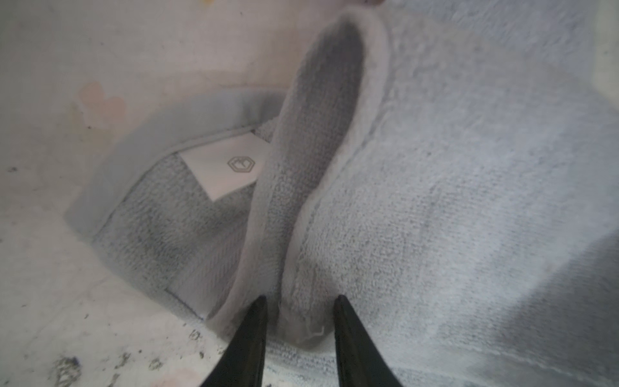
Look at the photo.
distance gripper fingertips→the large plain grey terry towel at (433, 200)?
68 mm.

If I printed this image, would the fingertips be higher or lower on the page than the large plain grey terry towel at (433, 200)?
Lower.

